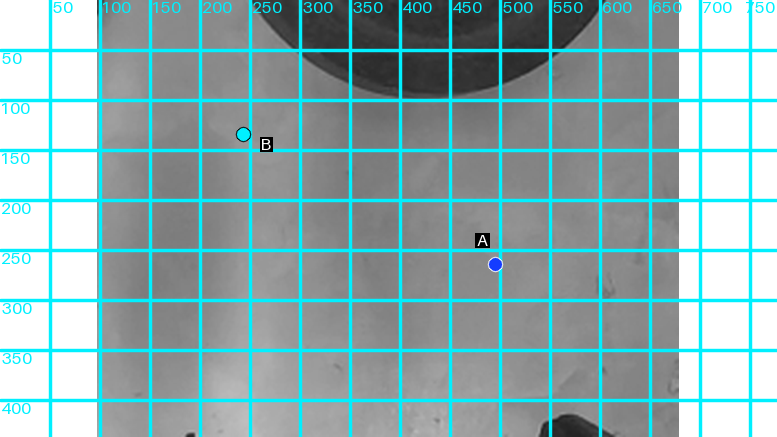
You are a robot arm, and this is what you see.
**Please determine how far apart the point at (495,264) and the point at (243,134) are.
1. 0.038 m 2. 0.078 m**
2

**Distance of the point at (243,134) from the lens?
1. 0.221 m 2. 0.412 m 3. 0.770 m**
1

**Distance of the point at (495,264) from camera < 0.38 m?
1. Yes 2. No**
1

